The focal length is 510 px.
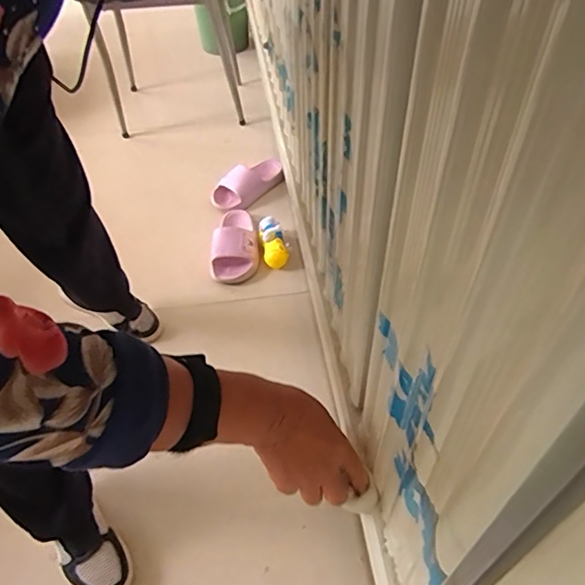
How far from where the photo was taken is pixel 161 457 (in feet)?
2.94

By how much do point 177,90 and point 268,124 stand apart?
42.3cm

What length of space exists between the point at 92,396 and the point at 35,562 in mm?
708

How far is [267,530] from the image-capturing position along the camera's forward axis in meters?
0.83

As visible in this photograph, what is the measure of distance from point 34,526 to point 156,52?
4.929ft

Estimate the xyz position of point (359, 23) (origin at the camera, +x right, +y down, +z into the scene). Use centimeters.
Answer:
(4.3, -17.3, 33.1)

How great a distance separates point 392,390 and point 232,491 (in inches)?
23.63

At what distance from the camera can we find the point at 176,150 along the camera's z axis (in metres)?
1.51

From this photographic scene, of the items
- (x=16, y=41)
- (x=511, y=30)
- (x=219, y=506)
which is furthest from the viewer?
(x=219, y=506)

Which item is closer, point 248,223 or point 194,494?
point 194,494

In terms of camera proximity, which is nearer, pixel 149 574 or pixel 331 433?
pixel 331 433

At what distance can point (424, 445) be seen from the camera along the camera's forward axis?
30.3cm

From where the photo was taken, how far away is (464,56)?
196 mm

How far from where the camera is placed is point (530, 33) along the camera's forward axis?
0.502 feet

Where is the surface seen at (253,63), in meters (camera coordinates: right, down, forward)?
(-0.132, -0.775, 1.744)

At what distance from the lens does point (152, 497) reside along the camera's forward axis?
2.798 ft

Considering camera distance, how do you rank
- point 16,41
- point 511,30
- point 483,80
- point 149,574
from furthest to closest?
point 149,574, point 16,41, point 483,80, point 511,30

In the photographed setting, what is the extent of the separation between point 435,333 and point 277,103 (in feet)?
2.49

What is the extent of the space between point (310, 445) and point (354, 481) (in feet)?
0.24

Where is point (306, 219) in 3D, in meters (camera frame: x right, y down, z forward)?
(0.020, -0.102, 0.716)

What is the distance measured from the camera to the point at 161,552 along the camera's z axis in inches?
31.47

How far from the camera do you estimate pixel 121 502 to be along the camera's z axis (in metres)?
0.84

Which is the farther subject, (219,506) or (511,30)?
(219,506)
